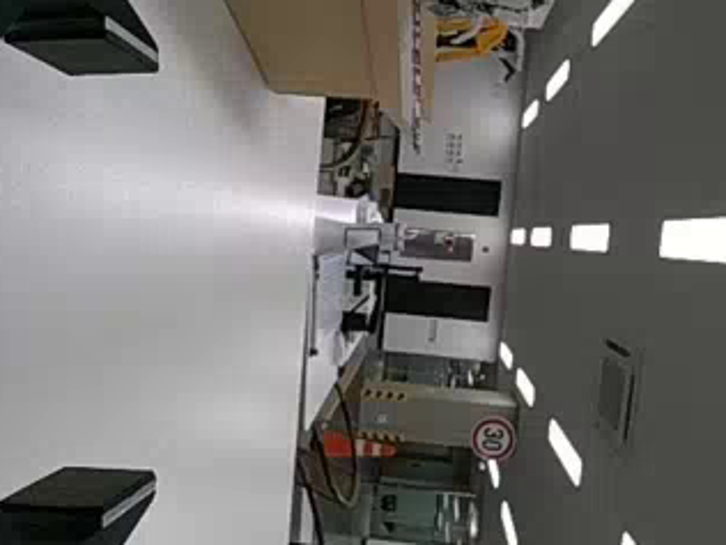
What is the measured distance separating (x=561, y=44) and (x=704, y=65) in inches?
188.55

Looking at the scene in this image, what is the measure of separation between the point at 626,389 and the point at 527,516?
3.962 metres

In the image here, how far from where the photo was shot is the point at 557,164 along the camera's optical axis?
7.092 metres

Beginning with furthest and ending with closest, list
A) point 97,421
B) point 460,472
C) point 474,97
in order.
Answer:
point 460,472 → point 474,97 → point 97,421

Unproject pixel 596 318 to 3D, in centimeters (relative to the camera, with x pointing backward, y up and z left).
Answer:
(-483.9, -46.7, -236.2)

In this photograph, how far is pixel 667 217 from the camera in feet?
11.561

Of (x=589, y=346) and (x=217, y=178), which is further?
(x=589, y=346)

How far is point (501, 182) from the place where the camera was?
10.225m

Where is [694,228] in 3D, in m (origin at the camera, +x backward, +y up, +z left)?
(-3.040, 0.285, -2.161)

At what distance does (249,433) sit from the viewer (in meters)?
0.548

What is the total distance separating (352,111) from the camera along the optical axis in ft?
4.407

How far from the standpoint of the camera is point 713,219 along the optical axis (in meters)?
2.854

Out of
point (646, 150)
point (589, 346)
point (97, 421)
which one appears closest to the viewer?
point (97, 421)

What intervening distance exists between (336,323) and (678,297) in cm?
284.5

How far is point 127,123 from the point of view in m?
0.334

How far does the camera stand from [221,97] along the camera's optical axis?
1.485 feet

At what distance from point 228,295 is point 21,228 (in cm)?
23.0

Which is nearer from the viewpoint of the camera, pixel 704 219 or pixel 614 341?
pixel 704 219

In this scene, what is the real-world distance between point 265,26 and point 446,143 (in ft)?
34.050

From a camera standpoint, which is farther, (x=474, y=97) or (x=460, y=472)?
(x=460, y=472)

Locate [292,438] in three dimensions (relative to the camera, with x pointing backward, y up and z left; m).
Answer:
(-0.729, -0.239, 0.100)

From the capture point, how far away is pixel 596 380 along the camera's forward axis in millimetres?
4664

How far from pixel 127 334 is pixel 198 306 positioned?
9.0cm
